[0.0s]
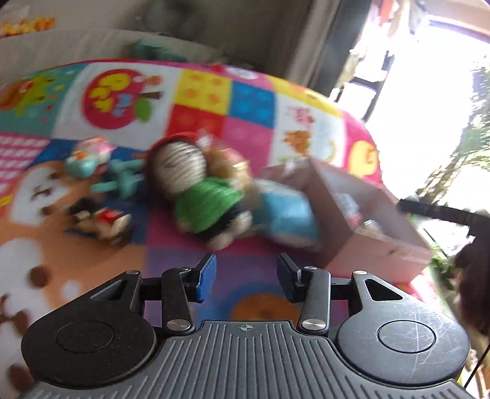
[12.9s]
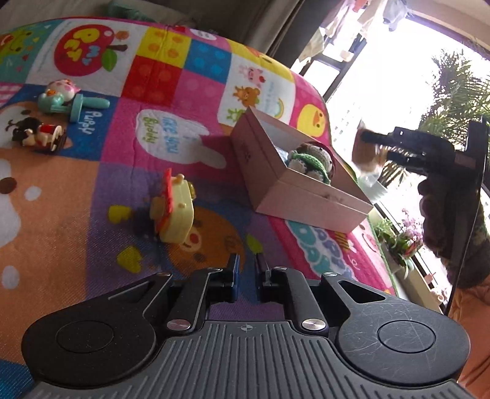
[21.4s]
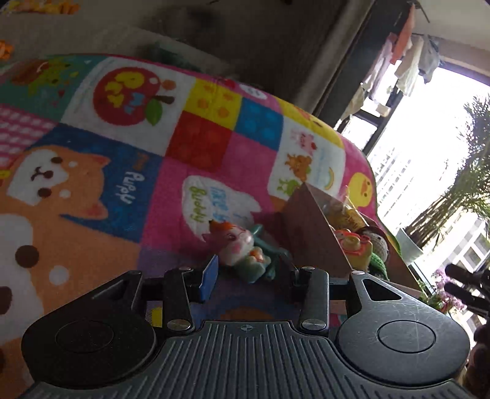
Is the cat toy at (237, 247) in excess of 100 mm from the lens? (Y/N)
Y.
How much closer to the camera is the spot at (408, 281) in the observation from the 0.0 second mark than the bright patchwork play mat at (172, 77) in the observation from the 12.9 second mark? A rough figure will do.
89 mm.
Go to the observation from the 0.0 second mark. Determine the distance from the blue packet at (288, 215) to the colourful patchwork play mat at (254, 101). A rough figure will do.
276 mm.
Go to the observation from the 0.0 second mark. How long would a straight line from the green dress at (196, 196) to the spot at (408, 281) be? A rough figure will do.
342 mm.
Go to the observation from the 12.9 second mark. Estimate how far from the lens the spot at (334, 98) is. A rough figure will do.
2537 mm.
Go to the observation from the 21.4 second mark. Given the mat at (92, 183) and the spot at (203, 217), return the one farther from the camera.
The spot at (203, 217).
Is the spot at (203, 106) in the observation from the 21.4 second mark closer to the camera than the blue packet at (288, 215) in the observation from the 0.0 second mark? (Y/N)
N.
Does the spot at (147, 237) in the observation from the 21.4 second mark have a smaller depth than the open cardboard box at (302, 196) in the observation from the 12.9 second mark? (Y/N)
Y.
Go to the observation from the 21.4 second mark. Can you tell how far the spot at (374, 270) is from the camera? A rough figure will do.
243 mm.
